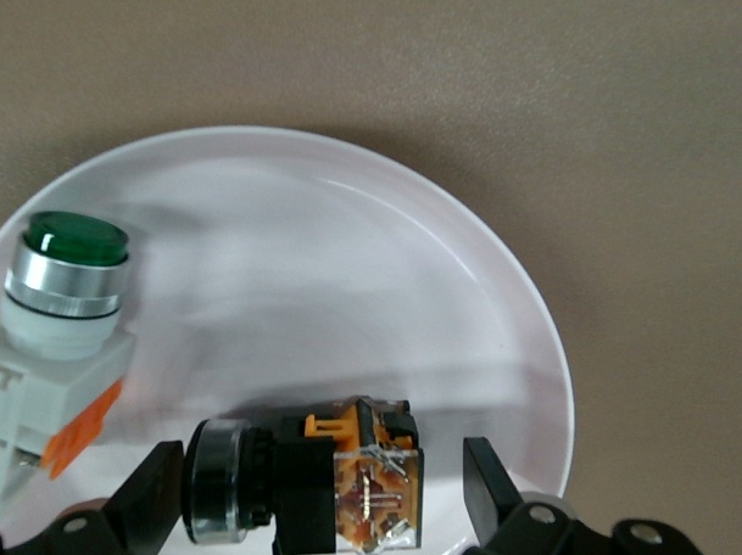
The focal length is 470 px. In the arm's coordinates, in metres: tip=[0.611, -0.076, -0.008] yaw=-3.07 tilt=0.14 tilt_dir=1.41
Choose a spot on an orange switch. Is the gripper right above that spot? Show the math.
Orange switch: at (310, 493)
Where the gripper would land: (323, 447)
Offset right in the image ≈ 0.000 m
Offset up in the image ≈ 0.007 m (measured parallel to the ground, though from here the point appears below the landing spot)
Image right, in the arm's axes = (cos(yaw), sin(yaw)) = (cos(-3.07), sin(-3.07)) = (-0.997, -0.072)
Image up, in the arm's axes = (-sin(yaw), cos(yaw)) = (0.072, -0.997)
Move = offset right × image right + offset up × image up = 0.000 × (-0.997, -0.072) + 0.007 × (0.072, -0.997) = (0.001, -0.007) m
Goal = tip + move = (0.611, -0.076) + (0.001, -0.007) = (0.612, -0.083) m
Length of the move = √(0.001² + (-0.007)²) = 0.007 m
Lined up (within 0.02 m)? 0.007 < 0.02, so yes
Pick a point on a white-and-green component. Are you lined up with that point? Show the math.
White-and-green component: at (54, 347)
Where the gripper would land: (323, 447)
Offset right in the image ≈ -0.064 m
Offset up in the image ≈ 0.052 m
Image right, in the arm's axes = (cos(yaw), sin(yaw)) = (cos(-3.07), sin(-3.07)) = (-0.997, -0.072)
Image up, in the arm's axes = (-sin(yaw), cos(yaw)) = (0.072, -0.997)
Move = offset right × image right + offset up × image up = -0.064 × (-0.997, -0.072) + 0.052 × (0.072, -0.997) = (0.068, -0.047) m
Goal = tip + move = (0.611, -0.076) + (0.068, -0.047) = (0.679, -0.123) m
Length of the move = √(0.068² + (-0.047)²) = 0.083 m
Lined up (within 0.02 m)? 0.083 ≥ 0.02, so no
